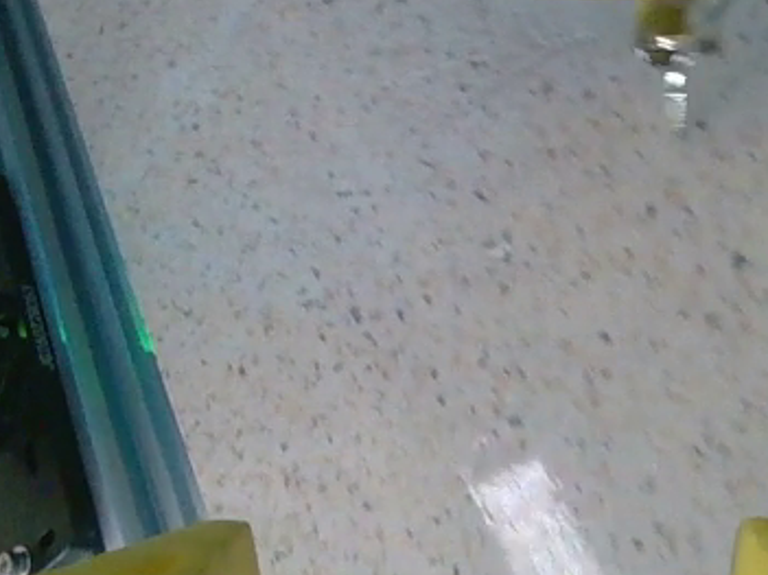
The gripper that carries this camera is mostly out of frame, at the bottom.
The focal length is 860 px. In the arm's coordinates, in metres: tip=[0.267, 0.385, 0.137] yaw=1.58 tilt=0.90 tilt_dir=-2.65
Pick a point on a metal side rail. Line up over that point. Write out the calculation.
Metal side rail: at (42, 195)
Going straight down, the gripper lands at: (766, 536)
Gap right in the image ≈ -0.311 m
Gap up in the image ≈ 0.147 m
Image right, in the arm's axes = (cos(yaw), sin(yaw)) = (cos(1.58), sin(1.58)) = (-0.009, 1.000)
Image up, in the arm's axes = (-sin(yaw), cos(yaw)) = (-1.000, -0.009)
Move = gap right * image right + gap up * image up = -0.311 * (-0.009, 1.000) + 0.147 * (-1.000, -0.009) = (-0.144, -0.312) m
Target = tip + move = (0.267, 0.385) + (-0.144, -0.312) = (0.123, 0.073) m
Length of the move = sqrt((-0.144)^2 + (-0.312)^2) = 0.344 m
Already lined up (within 0.02 m)? 0.344 >= 0.02, so no
